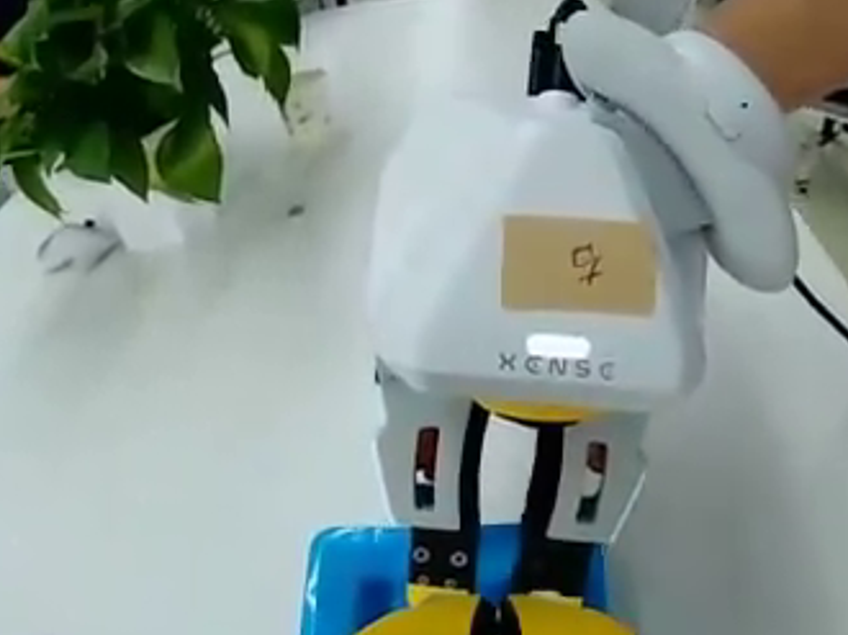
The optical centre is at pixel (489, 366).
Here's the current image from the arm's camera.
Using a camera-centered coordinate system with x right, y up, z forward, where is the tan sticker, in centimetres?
(1.2, 1.5, 8.7)
